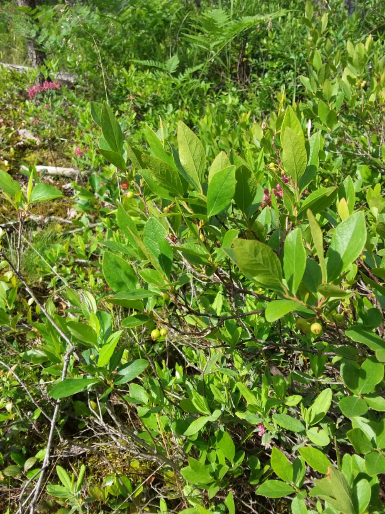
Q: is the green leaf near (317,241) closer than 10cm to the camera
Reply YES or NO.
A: NO.
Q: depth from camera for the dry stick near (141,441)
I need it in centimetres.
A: The z-distance from the camera to the dry stick near (141,441) is 45.9cm.
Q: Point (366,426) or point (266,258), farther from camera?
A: Ranking point (366,426) and point (266,258) by depth, the farther comes out as point (366,426).
